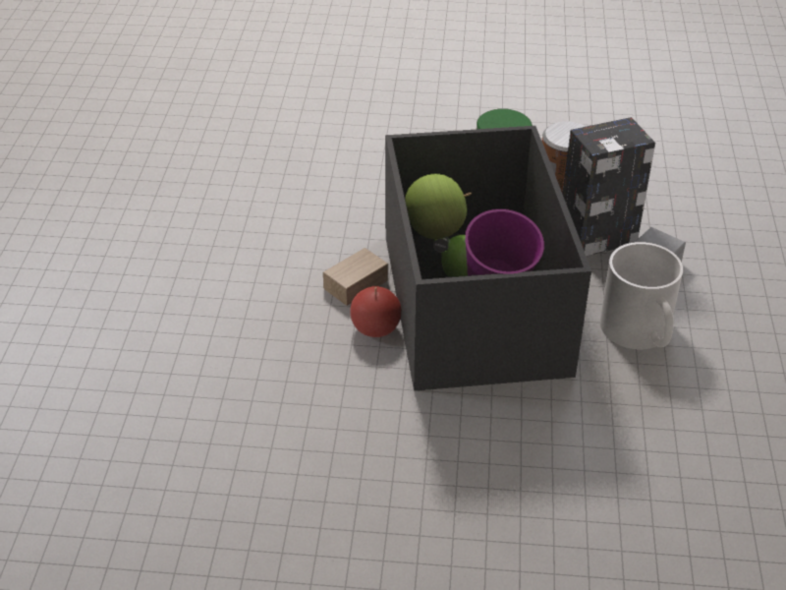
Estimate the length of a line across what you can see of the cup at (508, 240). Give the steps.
Actual span ≈ 8.9 cm
Endpoints: (466, 243), (543, 239)
Span in the image = √((543 − 466)² + (243 − 239)²) = 77 px
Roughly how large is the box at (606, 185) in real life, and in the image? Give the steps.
Actual span ≈ 18.3 cm
Endpoints: (598, 252), (614, 121)
Span in the image = √((614 − 598)² + (252 − 121)²) = 132 px
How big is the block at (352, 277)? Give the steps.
Actual span ≈ 8.4 cm
Endpoints: (328, 292), (382, 260)
Span in the image = √((382 − 328)² + (292 − 260)²) = 63 px
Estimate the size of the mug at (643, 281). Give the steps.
Actual span ≈ 13.5 cm
Endpoints: (632, 348), (650, 243)
Span in the image = √((650 − 632)² + (348 − 243)²) = 107 px
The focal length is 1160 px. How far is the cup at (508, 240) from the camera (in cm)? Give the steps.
Depth = focal length × actual span / span in the image = 1160 × 8.9 / 77 = 134.1 cm
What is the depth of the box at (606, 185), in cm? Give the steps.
Depth = focal length × actual span / span in the image = 1160 × 18.3 / 132 = 160.8 cm
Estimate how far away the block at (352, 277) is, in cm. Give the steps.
Depth = focal length × actual span / span in the image = 1160 × 8.4 / 63 = 154.7 cm
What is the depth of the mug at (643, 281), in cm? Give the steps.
Depth = focal length × actual span / span in the image = 1160 × 13.5 / 107 = 146.4 cm
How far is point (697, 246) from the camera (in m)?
1.615
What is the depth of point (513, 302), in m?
1.328
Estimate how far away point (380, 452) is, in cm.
133.1
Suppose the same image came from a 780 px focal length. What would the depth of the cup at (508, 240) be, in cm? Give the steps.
Depth = focal length × actual span / span in the image = 780 × 8.9 / 77 = 90.2 cm
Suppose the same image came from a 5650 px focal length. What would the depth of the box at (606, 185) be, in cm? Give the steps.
Depth = focal length × actual span / span in the image = 5650 × 18.3 / 132 = 783.3 cm
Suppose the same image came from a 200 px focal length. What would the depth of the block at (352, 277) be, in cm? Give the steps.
Depth = focal length × actual span / span in the image = 200 × 8.4 / 63 = 26.7 cm
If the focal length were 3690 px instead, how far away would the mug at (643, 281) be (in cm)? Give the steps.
Depth = focal length × actual span / span in the image = 3690 × 13.5 / 107 = 465.6 cm
